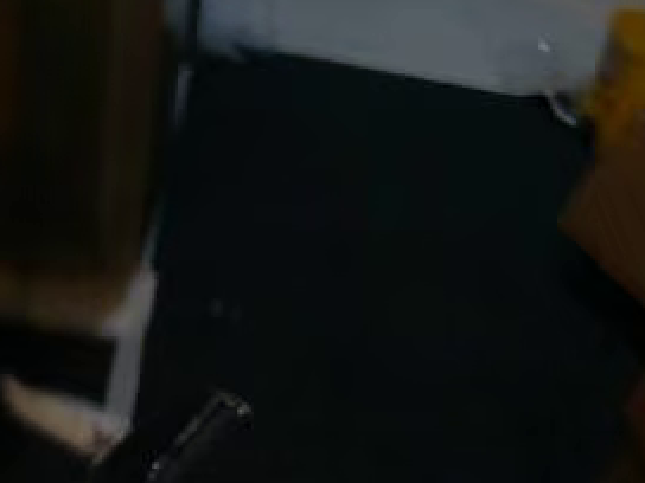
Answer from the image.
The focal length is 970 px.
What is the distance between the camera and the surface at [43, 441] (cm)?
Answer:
About 103.3 centimeters.
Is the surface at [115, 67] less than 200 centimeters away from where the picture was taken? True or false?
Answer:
True.
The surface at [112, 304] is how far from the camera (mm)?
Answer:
About 1232 millimeters.
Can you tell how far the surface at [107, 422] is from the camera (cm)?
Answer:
About 106.1 centimeters.
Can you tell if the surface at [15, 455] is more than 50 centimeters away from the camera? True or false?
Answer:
True.
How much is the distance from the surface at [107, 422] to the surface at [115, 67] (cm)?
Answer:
About 38.8 centimeters.
